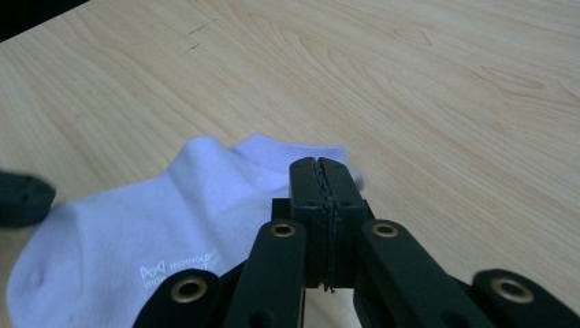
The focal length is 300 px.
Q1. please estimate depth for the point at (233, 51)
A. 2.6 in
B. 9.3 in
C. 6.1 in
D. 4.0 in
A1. B.

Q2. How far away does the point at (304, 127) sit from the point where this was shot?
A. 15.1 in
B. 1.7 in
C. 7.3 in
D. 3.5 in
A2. C.

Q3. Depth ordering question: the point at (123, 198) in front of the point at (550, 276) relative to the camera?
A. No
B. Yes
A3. A.

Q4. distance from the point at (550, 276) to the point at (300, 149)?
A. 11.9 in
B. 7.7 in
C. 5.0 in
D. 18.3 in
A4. C.

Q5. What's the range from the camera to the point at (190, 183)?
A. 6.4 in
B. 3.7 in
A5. A.

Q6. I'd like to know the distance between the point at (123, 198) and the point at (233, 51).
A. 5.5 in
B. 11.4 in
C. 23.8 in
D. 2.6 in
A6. A.

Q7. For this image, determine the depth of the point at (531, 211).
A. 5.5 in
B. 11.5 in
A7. A.

